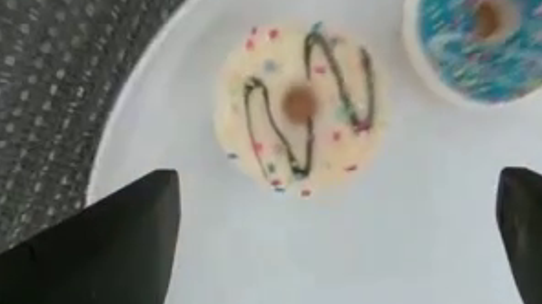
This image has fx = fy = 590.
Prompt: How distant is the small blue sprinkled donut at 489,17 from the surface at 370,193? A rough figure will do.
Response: around 0.06m

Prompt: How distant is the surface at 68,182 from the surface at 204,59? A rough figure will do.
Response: around 0.06m

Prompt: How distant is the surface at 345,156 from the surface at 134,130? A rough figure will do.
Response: around 0.06m

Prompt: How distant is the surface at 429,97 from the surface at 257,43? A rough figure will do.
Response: around 0.06m

